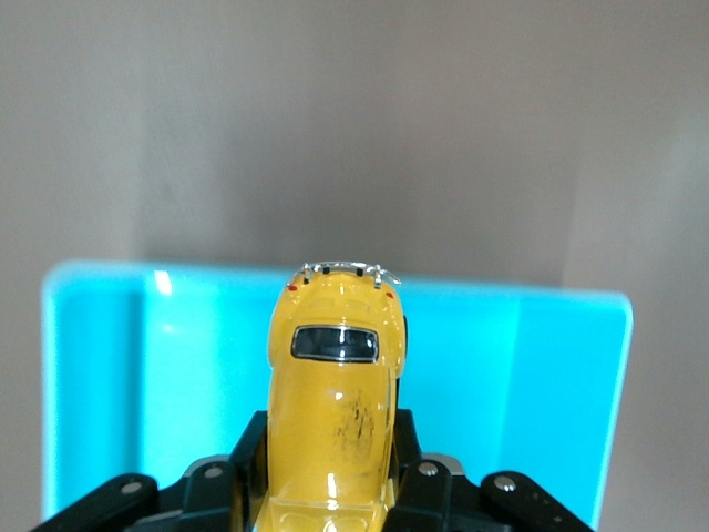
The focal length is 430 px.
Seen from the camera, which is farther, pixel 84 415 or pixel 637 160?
pixel 637 160

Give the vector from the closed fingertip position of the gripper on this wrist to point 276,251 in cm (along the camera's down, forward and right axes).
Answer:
(-7.6, 13.6, -4.7)

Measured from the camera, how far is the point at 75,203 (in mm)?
265

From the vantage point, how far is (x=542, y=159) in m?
0.346

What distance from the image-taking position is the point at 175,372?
0.938 ft

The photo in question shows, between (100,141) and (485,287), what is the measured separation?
0.290m

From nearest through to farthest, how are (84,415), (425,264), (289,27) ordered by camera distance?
(84,415)
(289,27)
(425,264)

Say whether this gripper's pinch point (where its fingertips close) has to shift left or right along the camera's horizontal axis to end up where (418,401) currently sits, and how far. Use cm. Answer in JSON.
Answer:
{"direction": "right", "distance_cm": 5.8}

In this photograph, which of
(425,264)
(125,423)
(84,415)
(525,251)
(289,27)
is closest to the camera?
(84,415)

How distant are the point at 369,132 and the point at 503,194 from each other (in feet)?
0.391

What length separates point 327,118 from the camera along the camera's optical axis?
0.976 feet

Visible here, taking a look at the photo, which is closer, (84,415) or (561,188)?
(84,415)

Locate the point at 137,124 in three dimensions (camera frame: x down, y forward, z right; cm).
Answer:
(-9.2, 26.7, -13.8)

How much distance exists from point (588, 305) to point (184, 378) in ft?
0.905

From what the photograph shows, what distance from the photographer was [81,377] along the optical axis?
200mm

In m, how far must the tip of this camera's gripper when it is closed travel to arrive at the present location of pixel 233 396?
0.156

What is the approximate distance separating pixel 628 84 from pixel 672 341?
242 millimetres

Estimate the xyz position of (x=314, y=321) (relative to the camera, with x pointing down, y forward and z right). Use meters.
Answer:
(0.017, 0.143, -0.015)

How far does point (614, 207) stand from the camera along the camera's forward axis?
37.0 centimetres

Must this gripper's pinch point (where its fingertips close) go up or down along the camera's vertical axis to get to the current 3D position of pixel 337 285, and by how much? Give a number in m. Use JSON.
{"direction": "up", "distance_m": 0.057}

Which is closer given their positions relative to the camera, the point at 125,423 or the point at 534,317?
the point at 125,423

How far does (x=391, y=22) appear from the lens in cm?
29.9

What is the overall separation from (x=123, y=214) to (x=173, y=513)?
219 mm

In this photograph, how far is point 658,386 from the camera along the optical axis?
16.23 inches

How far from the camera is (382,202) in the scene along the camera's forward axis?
1.037ft

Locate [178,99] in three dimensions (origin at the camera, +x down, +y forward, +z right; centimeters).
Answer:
(-10.9, 27.1, -11.4)

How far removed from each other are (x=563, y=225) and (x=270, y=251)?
0.242 meters
